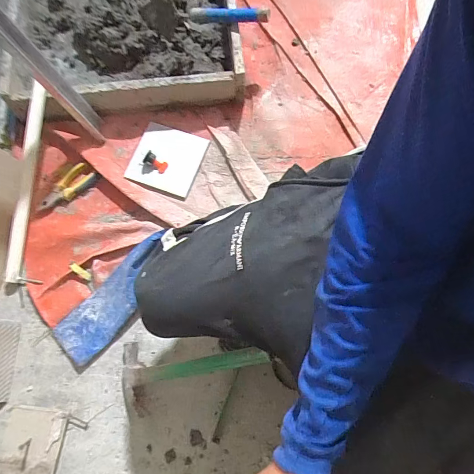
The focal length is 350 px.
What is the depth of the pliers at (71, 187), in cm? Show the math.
Edges: (37, 209), (94, 169)
True span parallel to the image plane ≈ 14.9 cm
Span in pixels = √((94 - 37)² + (209 - 169)²) = 70 px
Distance from the camera = focal length · true span / span in pixels = 350 · 14.9 / 70 = 74.5 cm
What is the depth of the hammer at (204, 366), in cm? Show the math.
Edges: (124, 404), (265, 353)
True span parallel to the image plane ≈ 25.1 cm
Span in pixels = √((265 - 124)² + (404 - 353)²) = 150 px
Distance from the camera = focal length · true span / span in pixels = 350 · 25.1 / 150 = 58.6 cm
